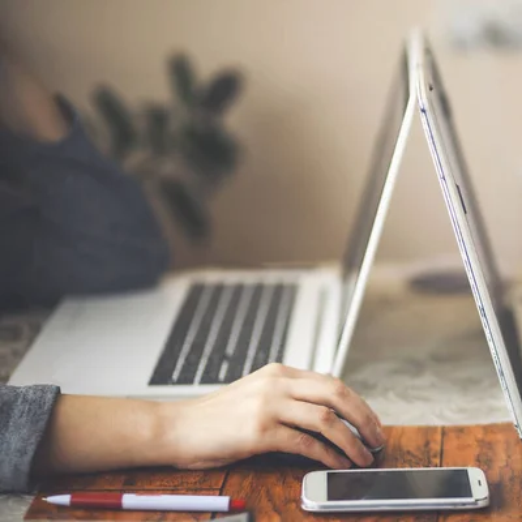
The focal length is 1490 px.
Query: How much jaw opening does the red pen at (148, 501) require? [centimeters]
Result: approx. 0.9cm
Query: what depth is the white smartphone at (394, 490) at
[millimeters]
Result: approx. 1049mm
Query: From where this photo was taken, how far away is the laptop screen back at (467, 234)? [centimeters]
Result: approx. 106.0cm
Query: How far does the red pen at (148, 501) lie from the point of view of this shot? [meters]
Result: approx. 1.048m
